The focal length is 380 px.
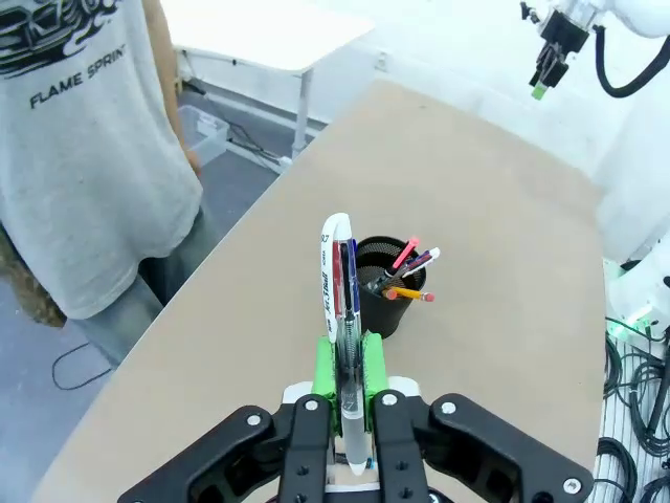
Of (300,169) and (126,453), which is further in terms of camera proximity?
(300,169)

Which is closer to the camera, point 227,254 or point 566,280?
point 227,254

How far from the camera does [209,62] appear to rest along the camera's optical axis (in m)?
2.11

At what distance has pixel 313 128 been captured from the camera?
2.10m

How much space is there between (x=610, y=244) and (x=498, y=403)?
200.8 centimetres

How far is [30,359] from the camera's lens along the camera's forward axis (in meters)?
1.12

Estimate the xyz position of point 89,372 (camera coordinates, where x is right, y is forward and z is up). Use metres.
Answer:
(-0.911, 1.161, -0.432)

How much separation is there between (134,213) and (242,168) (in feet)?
4.70

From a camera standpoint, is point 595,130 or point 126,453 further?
point 595,130

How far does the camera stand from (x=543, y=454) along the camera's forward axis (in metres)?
0.07

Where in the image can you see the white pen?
(340, 305)

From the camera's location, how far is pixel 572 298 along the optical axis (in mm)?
531

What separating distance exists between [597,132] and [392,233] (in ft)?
5.20

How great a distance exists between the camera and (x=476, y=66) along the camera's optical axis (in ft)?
5.08

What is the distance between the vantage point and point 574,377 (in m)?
0.44

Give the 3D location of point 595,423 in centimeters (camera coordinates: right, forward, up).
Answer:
(36.1, 40.0, -23.1)

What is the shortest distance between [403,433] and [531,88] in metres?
1.86

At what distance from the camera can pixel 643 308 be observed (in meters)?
0.62
